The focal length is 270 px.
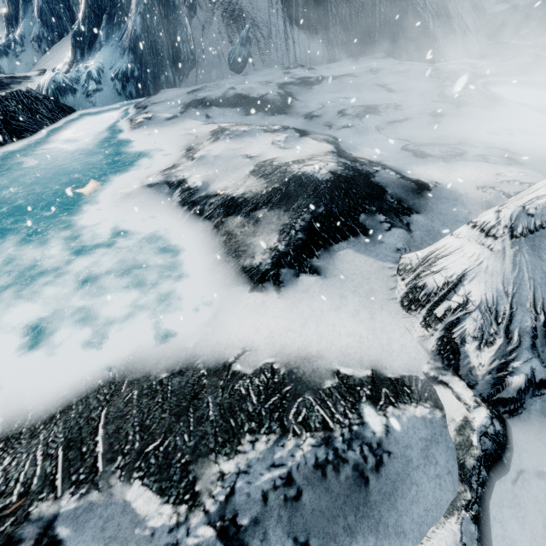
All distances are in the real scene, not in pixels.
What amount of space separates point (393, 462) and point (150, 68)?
63.3 ft

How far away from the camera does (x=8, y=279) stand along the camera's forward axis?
530 cm

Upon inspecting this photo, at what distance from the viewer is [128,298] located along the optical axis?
473cm

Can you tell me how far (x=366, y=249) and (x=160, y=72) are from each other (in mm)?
16686

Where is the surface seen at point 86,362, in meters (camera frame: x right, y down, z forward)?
(-2.62, 1.26, 3.84)

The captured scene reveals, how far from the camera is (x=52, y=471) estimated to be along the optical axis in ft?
7.83

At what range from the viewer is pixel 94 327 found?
14.2 feet

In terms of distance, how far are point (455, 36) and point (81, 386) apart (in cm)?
2627

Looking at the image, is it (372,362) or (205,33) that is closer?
(372,362)

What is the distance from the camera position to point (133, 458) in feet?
8.21

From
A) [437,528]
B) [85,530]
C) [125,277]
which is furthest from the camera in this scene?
[125,277]

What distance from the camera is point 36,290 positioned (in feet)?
16.5

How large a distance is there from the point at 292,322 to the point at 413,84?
13.6 metres

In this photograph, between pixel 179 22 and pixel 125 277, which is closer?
pixel 125 277

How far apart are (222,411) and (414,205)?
4.97 metres

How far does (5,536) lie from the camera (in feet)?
6.63

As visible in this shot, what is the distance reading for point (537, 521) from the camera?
7.77ft

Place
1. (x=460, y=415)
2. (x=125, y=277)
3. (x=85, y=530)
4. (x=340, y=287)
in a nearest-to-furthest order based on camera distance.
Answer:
(x=85, y=530) → (x=460, y=415) → (x=340, y=287) → (x=125, y=277)

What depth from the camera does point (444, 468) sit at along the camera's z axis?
8.39 ft

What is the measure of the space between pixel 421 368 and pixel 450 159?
6.00 meters

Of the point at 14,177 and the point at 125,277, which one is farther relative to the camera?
the point at 14,177

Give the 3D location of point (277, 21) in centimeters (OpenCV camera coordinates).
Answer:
(27, -1470, 1598)

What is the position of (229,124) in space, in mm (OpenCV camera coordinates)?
(-1544, -5303, 9781)
